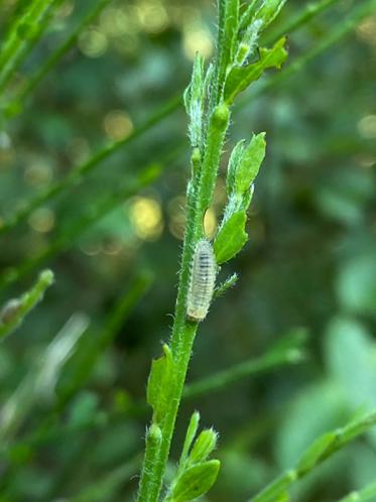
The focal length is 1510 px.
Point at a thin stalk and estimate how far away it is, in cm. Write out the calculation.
Position in the image: (246, 370)
Edges: (182, 395), (304, 339)
Size in the image = √((304 − 182)² + (395 − 339)²) = 134 px
Actual size ≈ 1.9 cm
Depth = focal length × actual size / size in the image = 1510 × 1.9 / 134 = 21.4 cm
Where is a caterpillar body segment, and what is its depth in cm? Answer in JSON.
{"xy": [202, 281], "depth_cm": 15.7}
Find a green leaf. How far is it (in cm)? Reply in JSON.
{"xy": [160, 383], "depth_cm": 15.6}
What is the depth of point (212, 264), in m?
0.157
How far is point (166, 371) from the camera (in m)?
0.155
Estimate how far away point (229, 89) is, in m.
0.158
